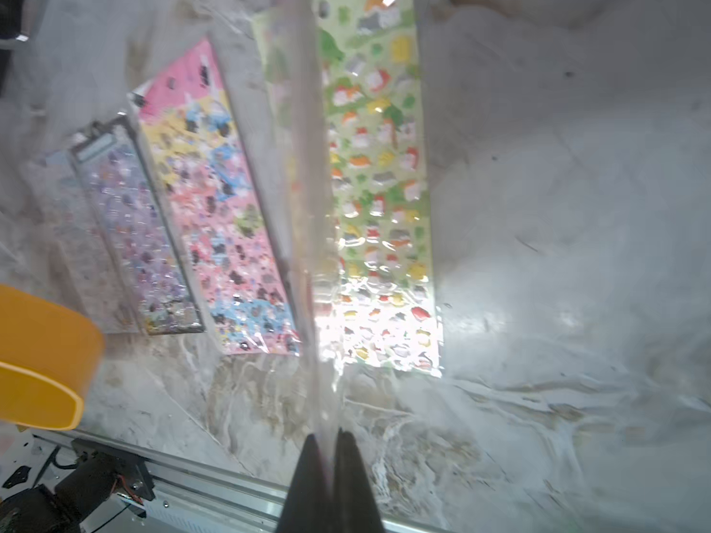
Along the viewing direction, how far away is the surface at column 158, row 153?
0.254 m
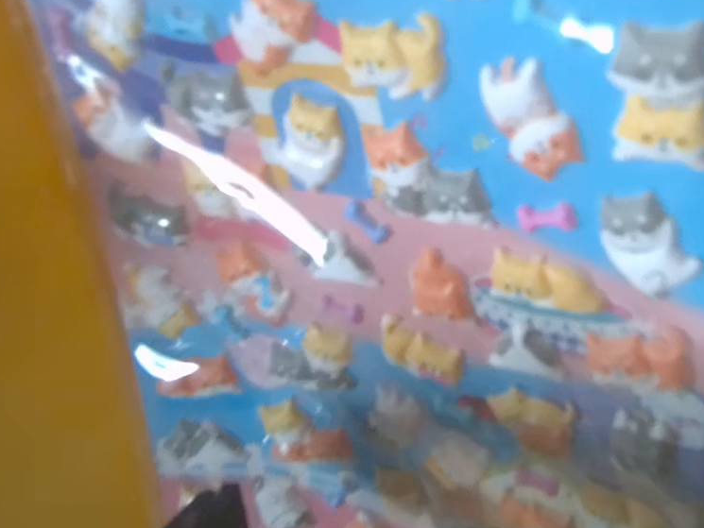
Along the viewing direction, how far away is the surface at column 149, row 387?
0.126 m
